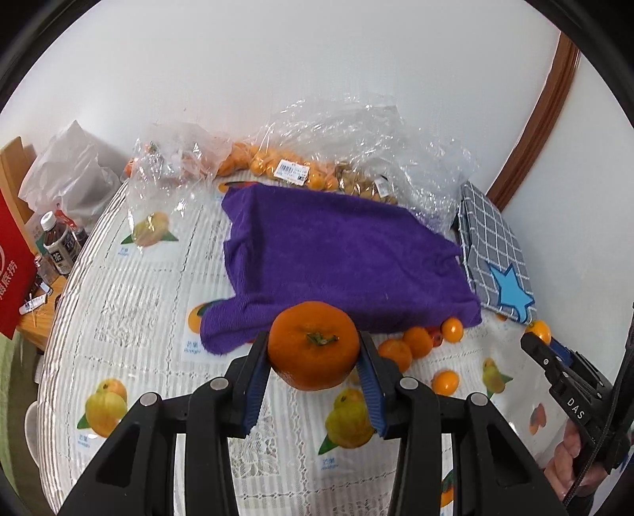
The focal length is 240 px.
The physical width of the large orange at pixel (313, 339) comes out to 4 cm.
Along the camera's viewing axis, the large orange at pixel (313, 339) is 10 cm out.
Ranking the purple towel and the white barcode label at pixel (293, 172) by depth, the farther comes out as the white barcode label.
